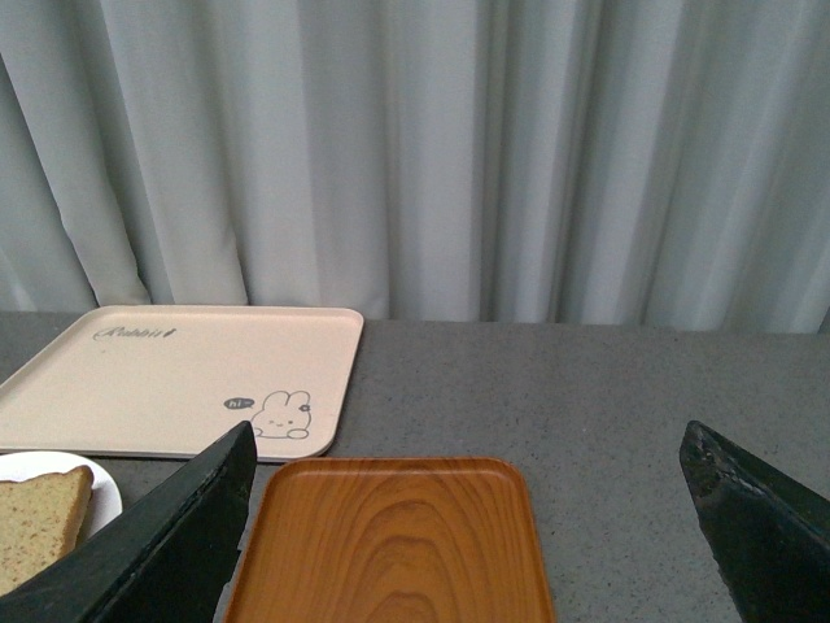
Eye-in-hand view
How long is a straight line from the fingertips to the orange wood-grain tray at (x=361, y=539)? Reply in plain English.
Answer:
Straight-line range from the fingertips to the orange wood-grain tray at (x=361, y=539): 33.6cm.
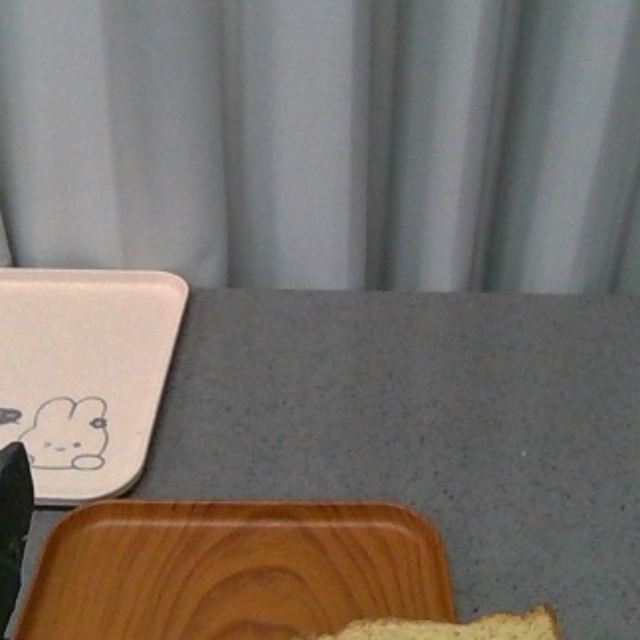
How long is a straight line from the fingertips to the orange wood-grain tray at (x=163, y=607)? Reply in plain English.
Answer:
Straight-line range from the fingertips to the orange wood-grain tray at (x=163, y=607): 34.4cm.
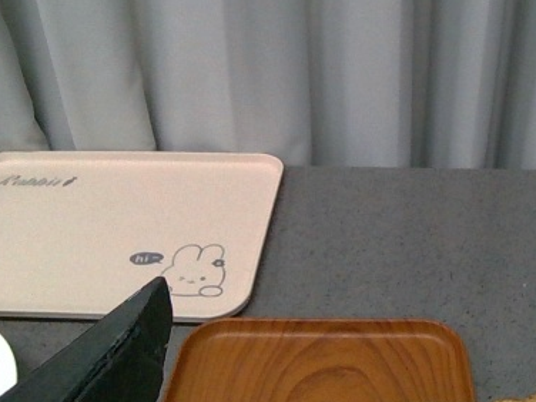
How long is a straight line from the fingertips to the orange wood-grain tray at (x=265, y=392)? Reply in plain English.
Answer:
Straight-line range from the fingertips to the orange wood-grain tray at (x=265, y=392): 34.5cm.
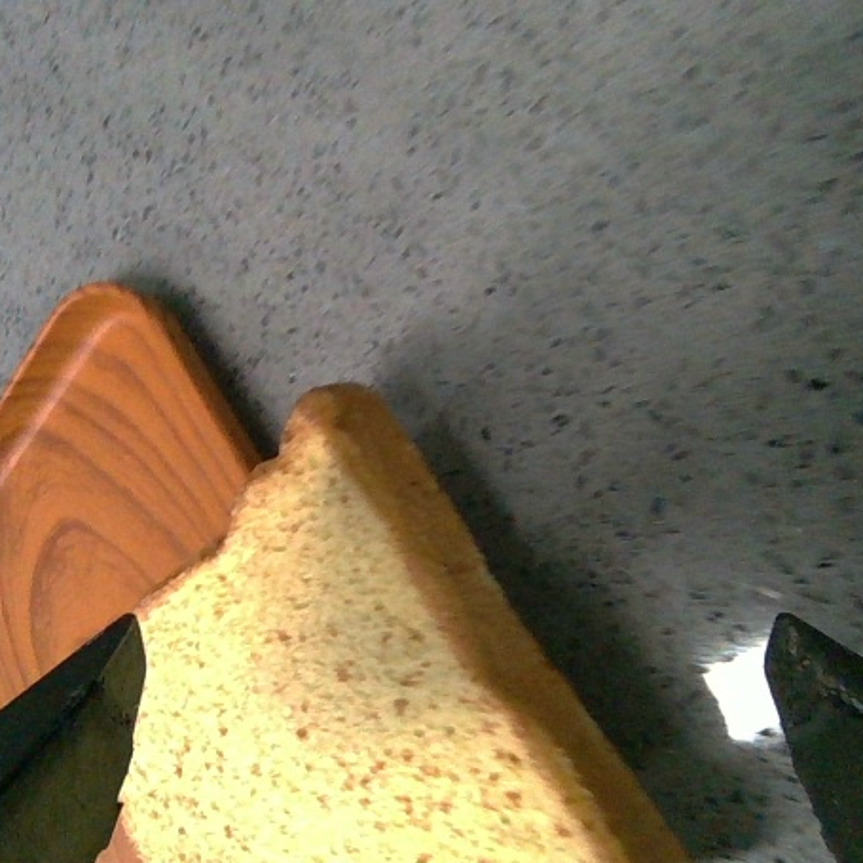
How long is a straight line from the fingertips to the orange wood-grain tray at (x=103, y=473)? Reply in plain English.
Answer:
Straight-line range from the fingertips to the orange wood-grain tray at (x=103, y=473): 14.3cm.
